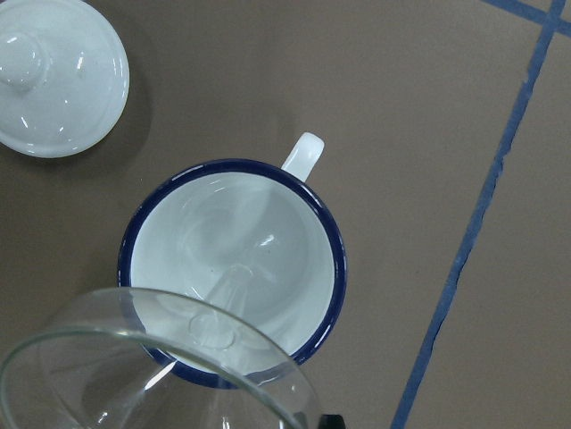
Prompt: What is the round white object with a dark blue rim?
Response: It is a mug.

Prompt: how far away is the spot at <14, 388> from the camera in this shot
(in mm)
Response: Around 225 millimetres

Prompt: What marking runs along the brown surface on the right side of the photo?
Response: A blue line runs along the surface, with another blue line crossing it near the top right corner.

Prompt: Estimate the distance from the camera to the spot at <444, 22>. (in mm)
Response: Around 294 millimetres

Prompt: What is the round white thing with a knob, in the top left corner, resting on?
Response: It is resting on the brown tabletop.

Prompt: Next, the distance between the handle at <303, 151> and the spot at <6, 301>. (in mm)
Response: Around 240 millimetres

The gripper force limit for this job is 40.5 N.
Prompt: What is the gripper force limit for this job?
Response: The gripper force limit is 40.5 N.

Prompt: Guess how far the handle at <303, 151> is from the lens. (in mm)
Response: Around 235 millimetres

